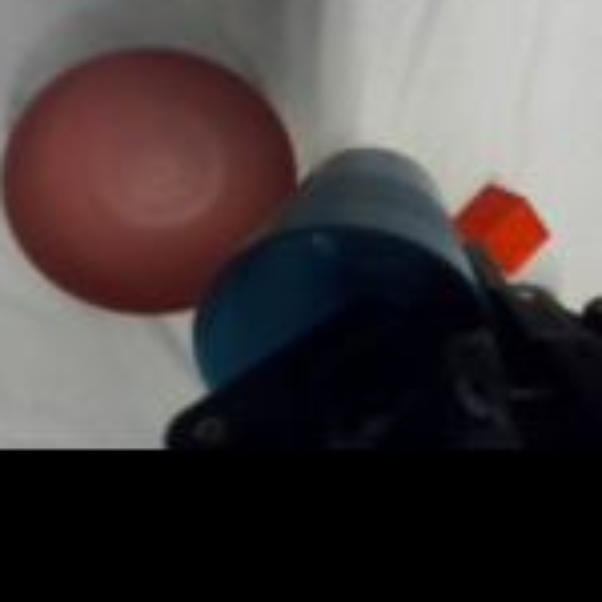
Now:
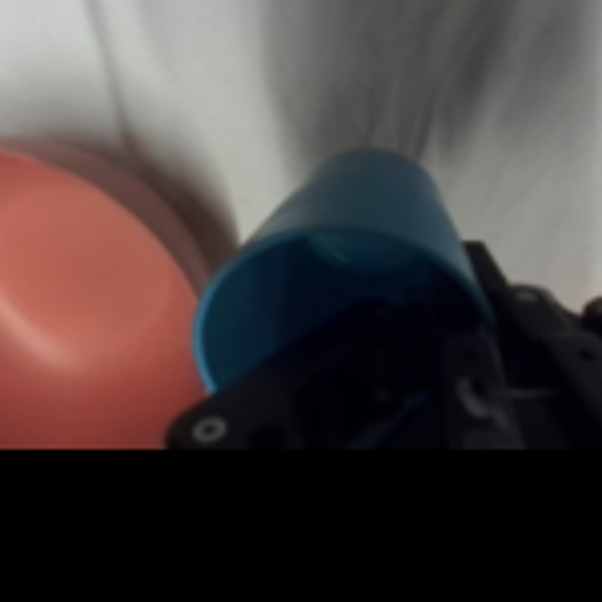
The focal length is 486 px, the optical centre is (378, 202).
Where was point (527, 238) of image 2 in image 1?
[436, 149]
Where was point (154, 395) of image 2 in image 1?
[219, 252]
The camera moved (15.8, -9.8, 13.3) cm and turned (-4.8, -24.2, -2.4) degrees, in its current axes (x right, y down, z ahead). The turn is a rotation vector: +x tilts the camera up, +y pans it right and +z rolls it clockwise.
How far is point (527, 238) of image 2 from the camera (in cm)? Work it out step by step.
Same point in image 1: (436, 149)
Lens distortion: small
Corrected for the turn = (436, 149) rotated by (4.8, 24.2, 2.4) degrees = (677, 102)
Shift in x = 677 - 527 = 150 px
Pixels from centre = 677 - 378 = 299 px
Depth = (focal length · move right - pixels from centre · move ahead) / shift = (486 · 15.8 - 299 · 13.3) / 150 = (7678.8 - 3976.7) / 150 = 3702.1 / 150 = 24.7 cm
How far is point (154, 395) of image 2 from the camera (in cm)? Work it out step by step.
Same point in image 1: (219, 252)
Lens distortion: small
Corrected for the turn = (219, 252) rotated by (4.8, 24.2, 2.4) degrees = (429, 207)
Shift in x = 429 - 154 = 275 px
Pixels from centre = 429 - 378 = 51 px
Depth = (focal length · move right - pixels from centre · move ahead) / shift = (486 · 15.8 - 51 · 13.3) / 275 = (7678.8 - 678.3) / 275 = 7000.5 / 275 = 25.5 cm
